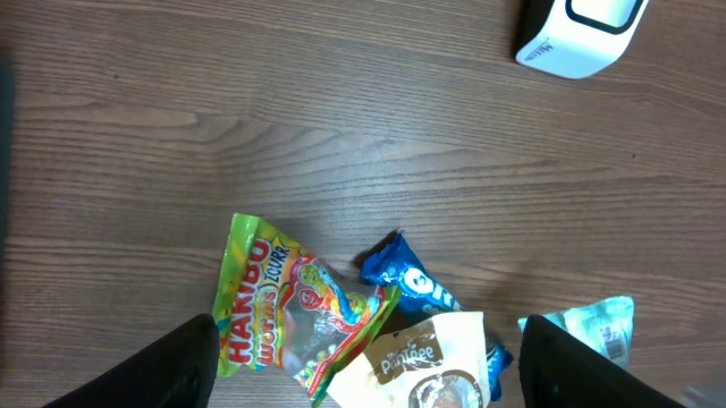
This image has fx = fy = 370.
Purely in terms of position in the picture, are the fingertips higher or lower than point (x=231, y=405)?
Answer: higher
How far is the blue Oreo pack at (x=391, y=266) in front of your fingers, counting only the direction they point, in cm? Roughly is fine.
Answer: around 21 centimeters
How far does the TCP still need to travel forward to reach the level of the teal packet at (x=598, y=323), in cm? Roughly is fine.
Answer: around 15 centimeters
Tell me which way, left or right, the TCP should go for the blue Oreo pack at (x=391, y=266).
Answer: right
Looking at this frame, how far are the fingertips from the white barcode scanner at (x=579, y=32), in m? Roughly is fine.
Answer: around 0.37 meters
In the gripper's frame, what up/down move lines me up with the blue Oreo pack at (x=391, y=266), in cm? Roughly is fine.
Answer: down 13 centimeters
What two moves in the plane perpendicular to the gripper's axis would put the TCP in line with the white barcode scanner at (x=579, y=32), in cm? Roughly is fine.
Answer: right 20 centimeters, then up 7 centimeters
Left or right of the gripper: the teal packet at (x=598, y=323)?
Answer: right
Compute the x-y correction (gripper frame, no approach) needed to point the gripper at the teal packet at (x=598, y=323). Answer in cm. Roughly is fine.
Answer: right 18 centimeters, then down 14 centimeters
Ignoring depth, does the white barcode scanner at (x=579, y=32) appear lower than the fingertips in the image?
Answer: no
